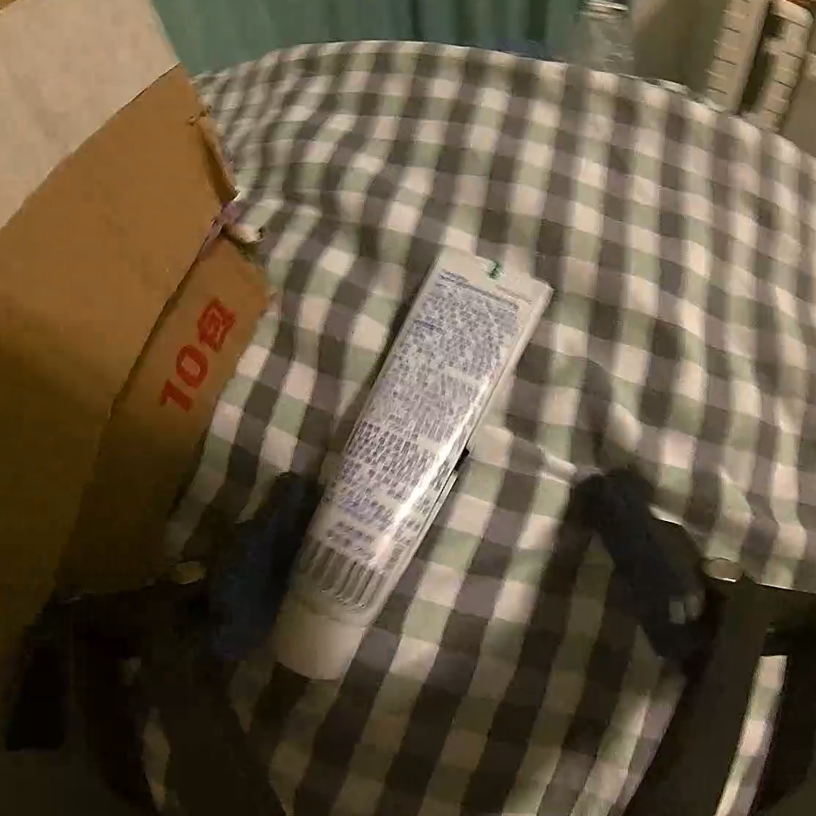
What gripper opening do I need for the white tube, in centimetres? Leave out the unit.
2.6
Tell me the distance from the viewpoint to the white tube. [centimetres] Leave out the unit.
11.3
